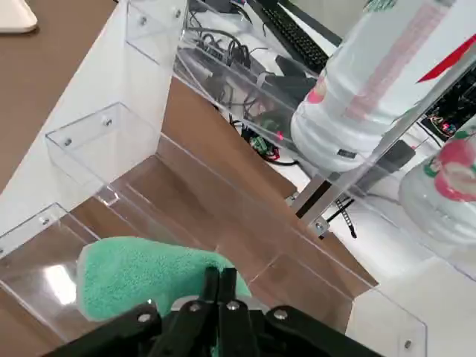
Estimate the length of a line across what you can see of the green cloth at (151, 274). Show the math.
Physical size ≈ 8.0 cm
Endpoints: (75, 282), (231, 267)
Size in the image = √((231 - 75)² + (282 - 267)²) = 157 px
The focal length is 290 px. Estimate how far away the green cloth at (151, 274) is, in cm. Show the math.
Depth = focal length × physical size / size in the image = 290 × 8.0 / 157 = 14.8 cm
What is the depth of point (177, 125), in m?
0.472
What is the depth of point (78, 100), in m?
0.235
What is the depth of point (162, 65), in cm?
23.2
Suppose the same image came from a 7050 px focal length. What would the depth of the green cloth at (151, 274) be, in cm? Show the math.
Depth = focal length × physical size / size in the image = 7050 × 8.0 / 157 = 359.2 cm
